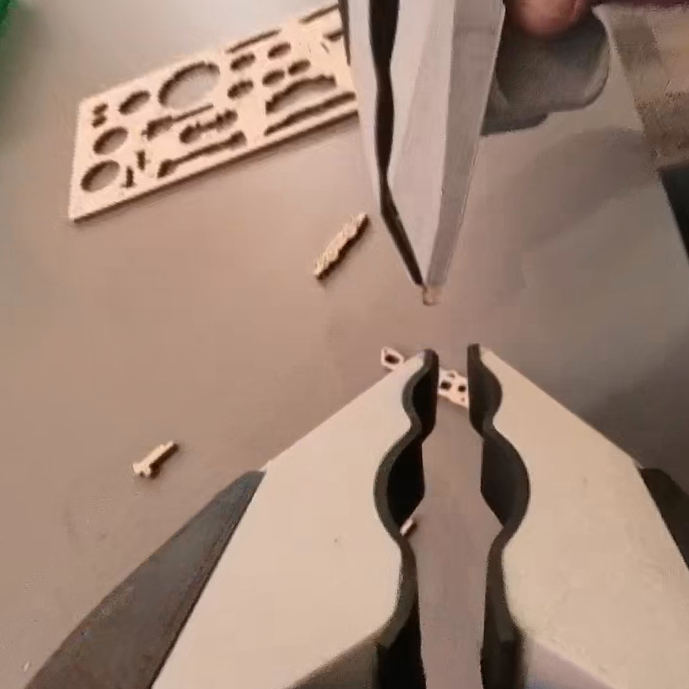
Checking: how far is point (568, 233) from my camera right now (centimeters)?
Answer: The camera is 21.0cm from point (568, 233).
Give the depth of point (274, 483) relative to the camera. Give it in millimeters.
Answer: Approximately 94mm.
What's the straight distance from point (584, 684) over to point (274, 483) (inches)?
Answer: Just about 2.1in.
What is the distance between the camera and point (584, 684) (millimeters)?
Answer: Point (584, 684) sits about 57mm away.
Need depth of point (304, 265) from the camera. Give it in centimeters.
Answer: Maybe 25.2cm.
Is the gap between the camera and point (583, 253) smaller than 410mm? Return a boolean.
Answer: true
